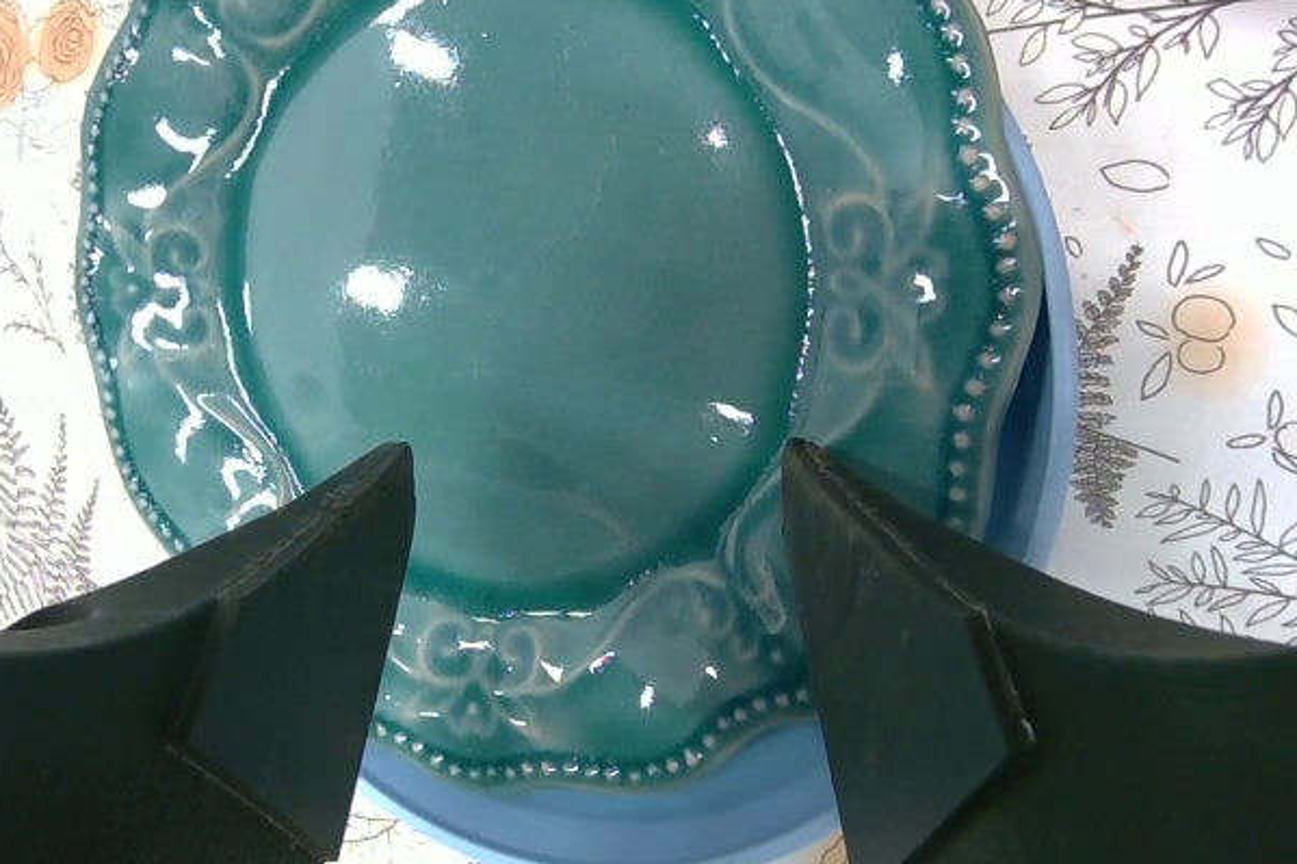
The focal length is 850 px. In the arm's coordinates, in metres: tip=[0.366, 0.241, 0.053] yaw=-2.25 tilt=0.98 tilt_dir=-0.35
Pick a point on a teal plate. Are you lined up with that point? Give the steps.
Teal plate: pixel (564, 159)
Where the gripper would land if lowered vertically: (644, 453)
Offset right in the image: about -0.014 m
Offset up in the image: about 0.058 m
Image right, in the arm's axes = (cos(yaw), sin(yaw)) = (cos(-2.25), sin(-2.25)) = (-0.628, -0.778)
Image up, in the arm's axes = (-sin(yaw), cos(yaw)) = (0.778, -0.628)
Move = offset right * image right + offset up * image up = -0.014 * (-0.628, -0.778) + 0.058 * (0.778, -0.628) = (0.054, -0.026) m
Goal = tip + move = (0.366, 0.241) + (0.054, -0.026) = (0.420, 0.215) m
Length of the move = sqrt(0.054^2 + (-0.026)^2) = 0.060 m
Lined up (within 0.02 m)? 0.060 >= 0.02, so no
